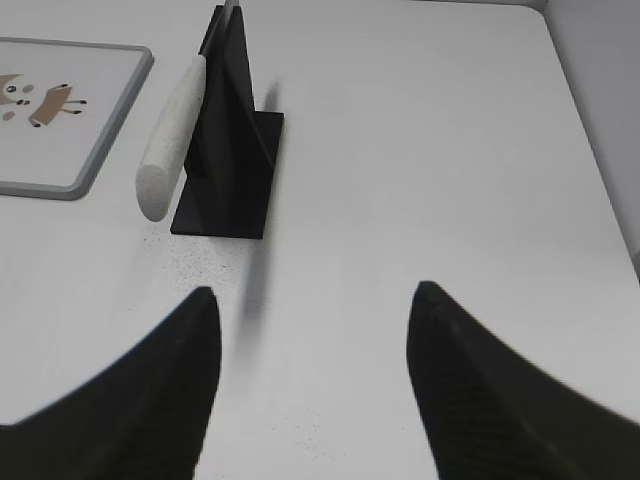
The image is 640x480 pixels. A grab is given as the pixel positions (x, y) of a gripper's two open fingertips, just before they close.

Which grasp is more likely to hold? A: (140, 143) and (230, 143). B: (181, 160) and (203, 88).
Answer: A

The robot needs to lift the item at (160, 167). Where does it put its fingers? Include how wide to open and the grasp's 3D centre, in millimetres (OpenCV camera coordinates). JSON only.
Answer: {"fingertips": [[141, 124], [237, 144]], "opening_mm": 68, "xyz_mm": [-87, -57, 323]}

